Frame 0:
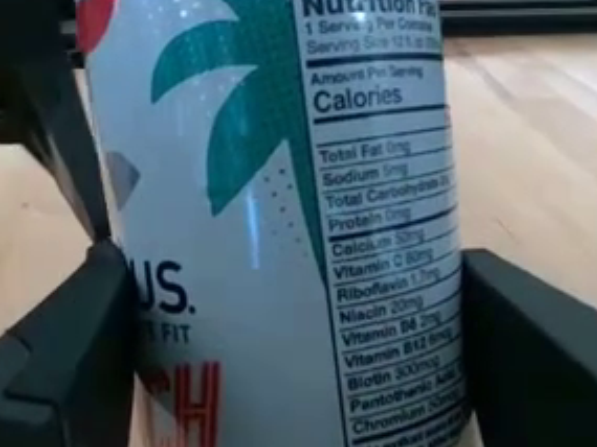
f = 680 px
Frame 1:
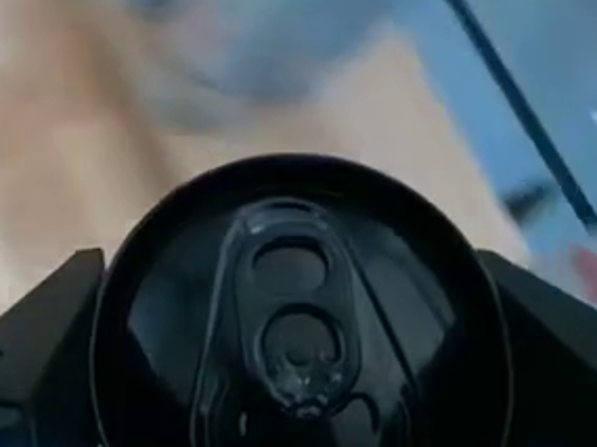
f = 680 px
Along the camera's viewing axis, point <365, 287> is 9.2 cm out.
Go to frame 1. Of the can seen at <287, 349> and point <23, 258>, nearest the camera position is the can seen at <287, 349>.
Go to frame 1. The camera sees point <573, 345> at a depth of 8.2 cm.
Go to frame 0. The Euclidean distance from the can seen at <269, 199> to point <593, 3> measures 73.7 cm.
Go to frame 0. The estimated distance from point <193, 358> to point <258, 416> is 1.1 cm.
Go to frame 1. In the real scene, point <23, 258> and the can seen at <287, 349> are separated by 29.2 cm, point to point.
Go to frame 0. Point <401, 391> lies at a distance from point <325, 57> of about 4.3 cm.
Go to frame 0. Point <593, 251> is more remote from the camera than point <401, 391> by 26.0 cm.
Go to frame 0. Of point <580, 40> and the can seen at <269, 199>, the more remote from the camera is point <580, 40>.
